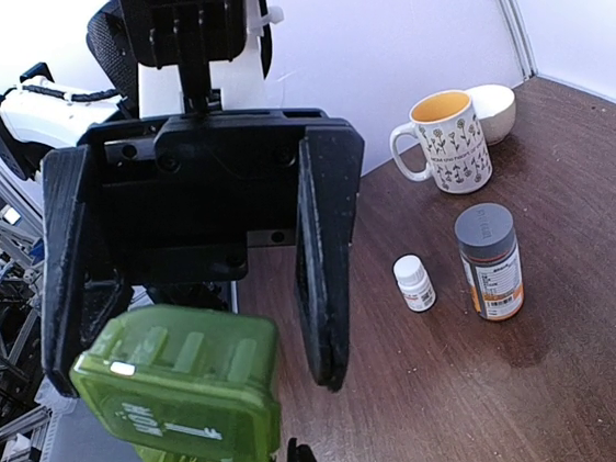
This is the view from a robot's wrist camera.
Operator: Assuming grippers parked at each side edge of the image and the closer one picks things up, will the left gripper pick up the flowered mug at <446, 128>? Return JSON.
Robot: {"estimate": "no"}
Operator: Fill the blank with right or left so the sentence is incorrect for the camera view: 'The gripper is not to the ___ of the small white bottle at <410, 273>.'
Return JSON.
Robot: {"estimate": "left"}
